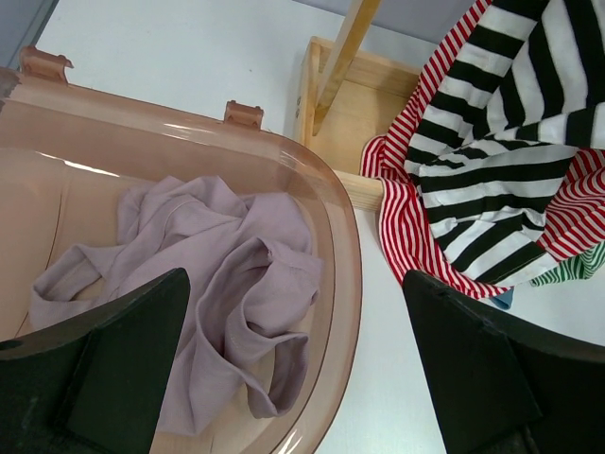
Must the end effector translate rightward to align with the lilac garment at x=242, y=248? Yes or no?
no

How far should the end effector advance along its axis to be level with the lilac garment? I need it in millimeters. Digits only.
111

